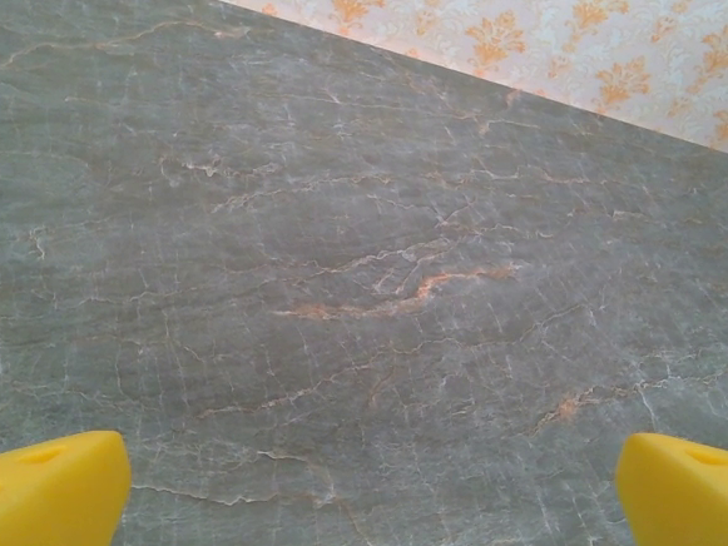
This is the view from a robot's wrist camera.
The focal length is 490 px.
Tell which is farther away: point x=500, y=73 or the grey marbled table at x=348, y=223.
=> Looks like point x=500, y=73.
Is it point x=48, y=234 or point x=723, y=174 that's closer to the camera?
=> The closer one is point x=48, y=234.
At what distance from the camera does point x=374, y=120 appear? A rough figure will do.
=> It's roughly 408 mm from the lens.
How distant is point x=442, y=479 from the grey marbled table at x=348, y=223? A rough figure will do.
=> roughly 170 mm
